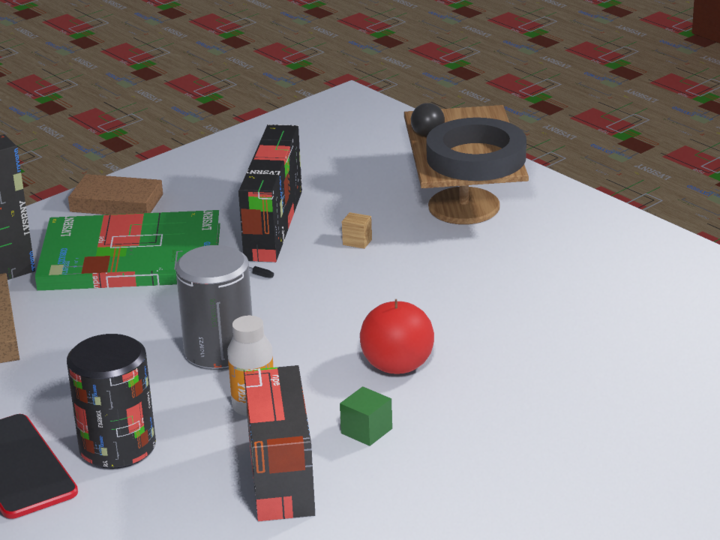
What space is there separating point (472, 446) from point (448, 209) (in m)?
0.462

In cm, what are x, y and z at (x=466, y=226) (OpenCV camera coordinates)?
(12.5, -5.0, 206.8)

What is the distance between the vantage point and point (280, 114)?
7.708 feet

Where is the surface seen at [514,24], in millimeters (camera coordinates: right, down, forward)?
(436, -692, 4991)

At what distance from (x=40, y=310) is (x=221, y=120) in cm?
261.1

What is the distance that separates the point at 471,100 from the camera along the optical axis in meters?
4.568

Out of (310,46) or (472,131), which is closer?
(472,131)

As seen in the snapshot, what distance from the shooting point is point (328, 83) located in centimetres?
468.6

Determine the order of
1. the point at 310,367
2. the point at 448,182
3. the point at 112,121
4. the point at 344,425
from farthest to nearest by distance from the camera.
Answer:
the point at 112,121, the point at 448,182, the point at 310,367, the point at 344,425

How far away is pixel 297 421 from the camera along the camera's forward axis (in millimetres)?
1595

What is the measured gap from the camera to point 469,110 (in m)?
2.136

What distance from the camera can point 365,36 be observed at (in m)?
4.953

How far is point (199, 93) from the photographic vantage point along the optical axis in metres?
4.660

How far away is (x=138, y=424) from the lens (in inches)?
65.63

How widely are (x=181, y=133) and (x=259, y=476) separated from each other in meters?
2.942

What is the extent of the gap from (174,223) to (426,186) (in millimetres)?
303

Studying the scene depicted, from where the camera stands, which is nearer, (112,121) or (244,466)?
(244,466)
